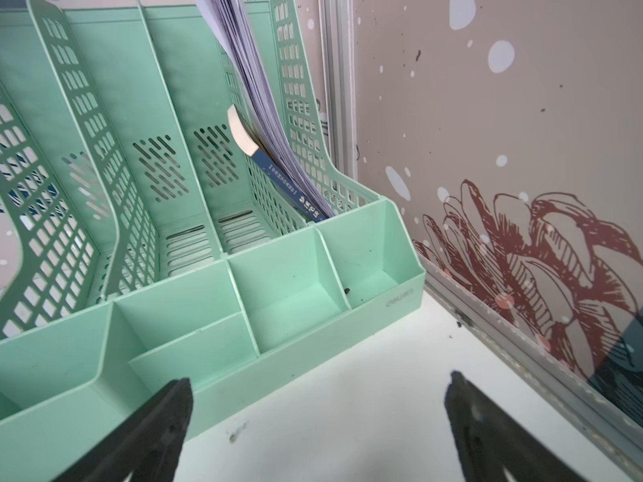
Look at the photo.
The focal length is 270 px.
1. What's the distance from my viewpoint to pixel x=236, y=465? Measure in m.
0.181 metres
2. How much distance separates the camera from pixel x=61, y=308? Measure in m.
0.267 metres
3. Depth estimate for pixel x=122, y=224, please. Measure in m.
0.274 metres
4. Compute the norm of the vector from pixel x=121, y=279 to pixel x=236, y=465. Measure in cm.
16.8 centimetres
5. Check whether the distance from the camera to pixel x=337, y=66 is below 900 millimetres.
yes
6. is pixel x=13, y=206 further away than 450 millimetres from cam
no
